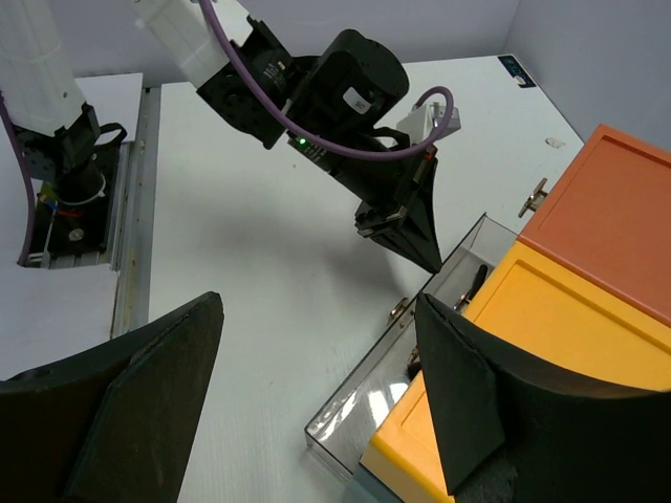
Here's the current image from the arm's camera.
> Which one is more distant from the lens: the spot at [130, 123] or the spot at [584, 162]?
the spot at [130, 123]
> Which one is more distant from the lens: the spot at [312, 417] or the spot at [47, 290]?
the spot at [47, 290]
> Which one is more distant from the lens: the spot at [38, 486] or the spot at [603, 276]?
the spot at [603, 276]
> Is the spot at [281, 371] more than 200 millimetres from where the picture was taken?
yes
